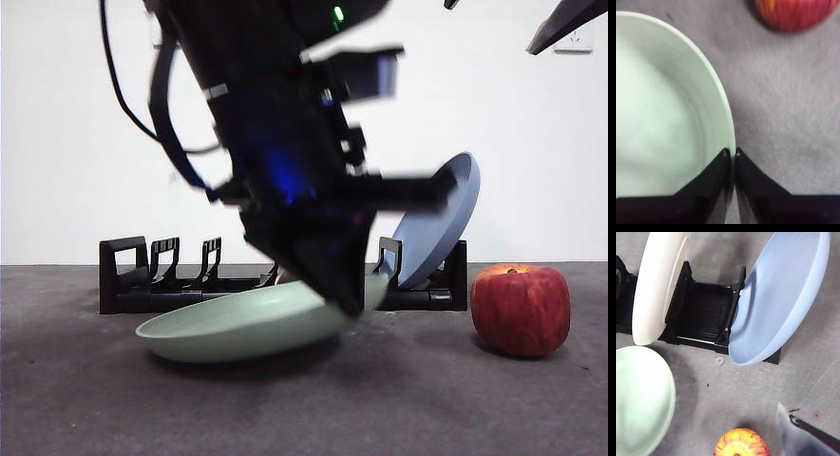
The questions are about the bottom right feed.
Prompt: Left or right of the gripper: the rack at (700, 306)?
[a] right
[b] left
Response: a

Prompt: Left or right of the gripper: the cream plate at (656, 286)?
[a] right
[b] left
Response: b

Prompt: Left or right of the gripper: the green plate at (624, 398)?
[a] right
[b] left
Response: b

